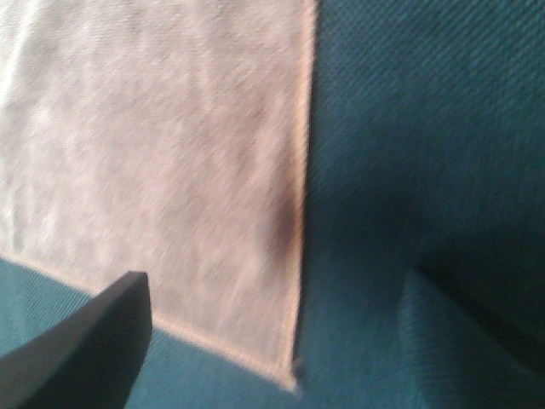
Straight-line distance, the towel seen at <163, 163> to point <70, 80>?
approximately 6.2 cm
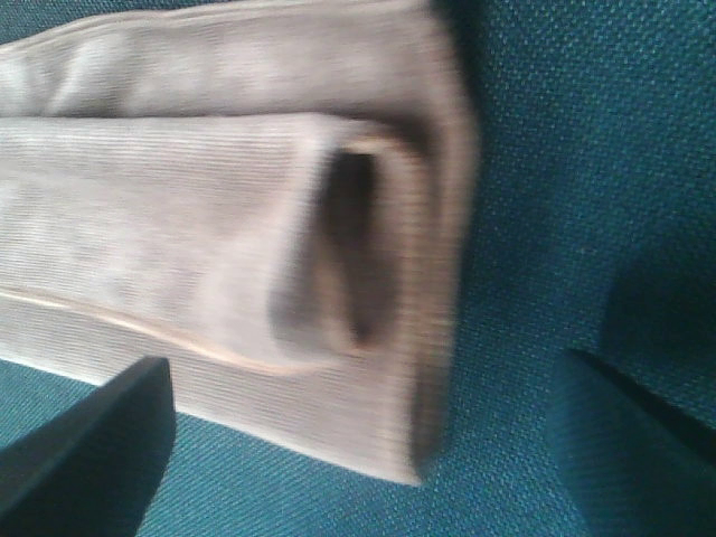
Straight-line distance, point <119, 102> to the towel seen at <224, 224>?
approximately 7.0 cm
